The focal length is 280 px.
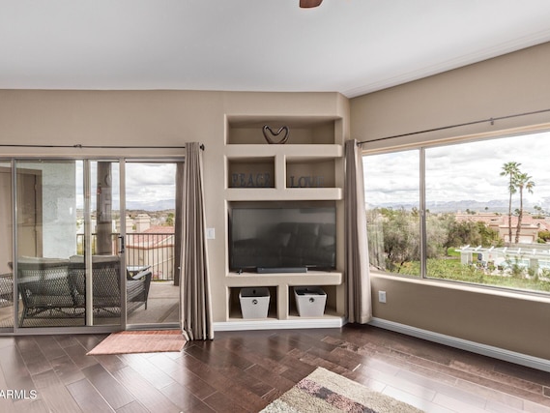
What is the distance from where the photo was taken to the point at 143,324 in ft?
11.2

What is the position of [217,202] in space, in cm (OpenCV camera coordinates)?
(-67, -5, 336)

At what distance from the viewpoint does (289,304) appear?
12.2 feet

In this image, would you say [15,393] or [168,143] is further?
[168,143]

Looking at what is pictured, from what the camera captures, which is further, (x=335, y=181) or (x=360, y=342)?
(x=335, y=181)

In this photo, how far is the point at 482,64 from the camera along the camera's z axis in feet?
8.87

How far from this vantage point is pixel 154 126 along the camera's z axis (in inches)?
130

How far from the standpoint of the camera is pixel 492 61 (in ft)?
8.69

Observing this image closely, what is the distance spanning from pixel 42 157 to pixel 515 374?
205 inches

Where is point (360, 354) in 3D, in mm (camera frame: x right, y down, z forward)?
(827, 1431, 2748)

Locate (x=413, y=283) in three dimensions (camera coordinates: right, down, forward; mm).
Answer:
(1545, 862, 3159)

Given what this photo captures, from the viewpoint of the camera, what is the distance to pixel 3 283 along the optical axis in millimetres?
3369

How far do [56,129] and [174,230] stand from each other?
5.71ft

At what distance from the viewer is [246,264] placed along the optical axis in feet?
11.3

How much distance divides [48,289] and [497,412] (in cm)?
448

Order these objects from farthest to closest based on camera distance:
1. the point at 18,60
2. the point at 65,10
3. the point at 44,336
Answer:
the point at 44,336 > the point at 18,60 > the point at 65,10

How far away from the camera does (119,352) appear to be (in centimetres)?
285

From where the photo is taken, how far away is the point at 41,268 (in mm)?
3380

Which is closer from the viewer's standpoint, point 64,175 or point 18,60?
point 18,60

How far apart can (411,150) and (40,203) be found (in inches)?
173

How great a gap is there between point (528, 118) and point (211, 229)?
10.7 feet

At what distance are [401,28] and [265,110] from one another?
162cm

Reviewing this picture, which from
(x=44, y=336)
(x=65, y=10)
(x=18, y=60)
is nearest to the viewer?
(x=65, y=10)
